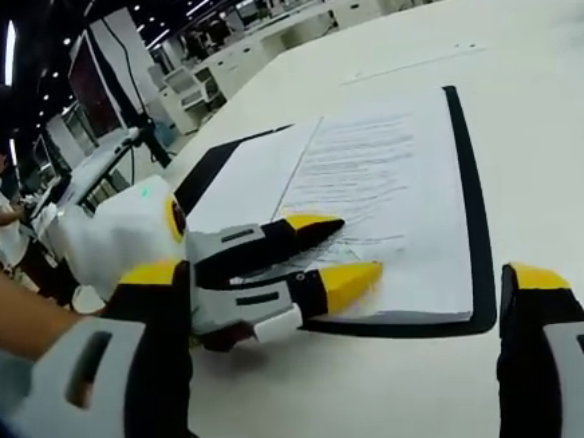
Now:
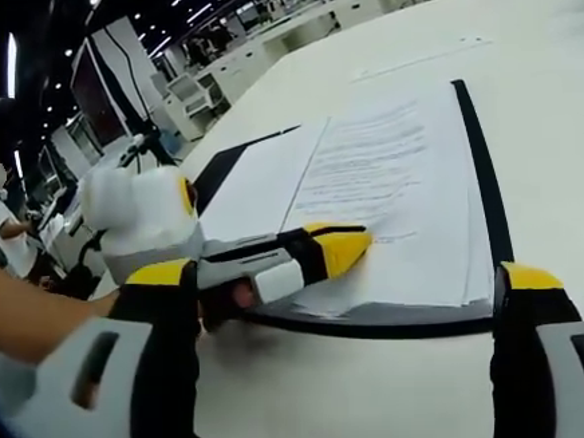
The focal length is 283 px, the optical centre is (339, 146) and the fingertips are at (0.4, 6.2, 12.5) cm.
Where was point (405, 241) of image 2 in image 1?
[391, 243]
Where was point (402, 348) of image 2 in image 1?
[396, 347]
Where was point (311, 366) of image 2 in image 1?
[305, 362]
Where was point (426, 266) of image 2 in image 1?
[411, 267]
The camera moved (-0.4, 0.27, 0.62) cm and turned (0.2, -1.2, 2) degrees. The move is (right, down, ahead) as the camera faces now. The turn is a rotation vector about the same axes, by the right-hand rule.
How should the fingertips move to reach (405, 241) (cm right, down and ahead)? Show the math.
In image 1: (391, 243)
Lens distortion: small
Corrected for the turn = (391, 243) rotated by (-0.2, 1.2, -2) degrees = (401, 243)
Shift in x = 401 - 405 = -4 px, too small to triangulate
Depth by eye ≈ 19.3 cm
Right of the camera ≈ 4.8 cm
Down from the camera ≈ 6.9 cm
From the fingertips = (right, down, depth) - fingertips = (4.8, 6.9, 19.3) - (0.4, 6.2, 12.5) = (4.4, 0.7, 6.8) cm
Would closing now pinch that exact spot? no
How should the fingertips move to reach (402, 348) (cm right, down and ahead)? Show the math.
In image 1: (396, 347)
Lens distortion: too large to triangulate
Depth by eye ≈ 13.8 cm
Right of the camera ≈ 3.9 cm
Down from the camera ≈ 12.4 cm
From the fingertips = (right, down, depth) - fingertips = (3.9, 12.4, 13.8) - (0.4, 6.2, 12.5) = (3.5, 6.2, 1.3) cm
Would closing now pinch that exact spot? no
